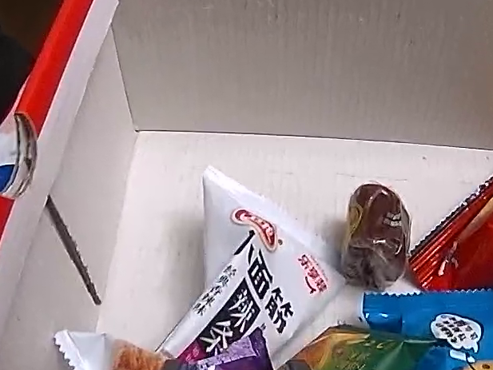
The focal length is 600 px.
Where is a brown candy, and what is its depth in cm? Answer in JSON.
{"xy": [375, 236], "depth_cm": 22.3}
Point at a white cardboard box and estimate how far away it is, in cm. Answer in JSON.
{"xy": [400, 42], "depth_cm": 24.0}
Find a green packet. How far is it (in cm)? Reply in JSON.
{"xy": [352, 364], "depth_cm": 17.8}
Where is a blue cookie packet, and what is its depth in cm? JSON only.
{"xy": [464, 364], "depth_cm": 18.9}
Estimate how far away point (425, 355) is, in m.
0.19
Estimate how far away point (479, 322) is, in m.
0.20
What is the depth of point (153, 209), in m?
0.27
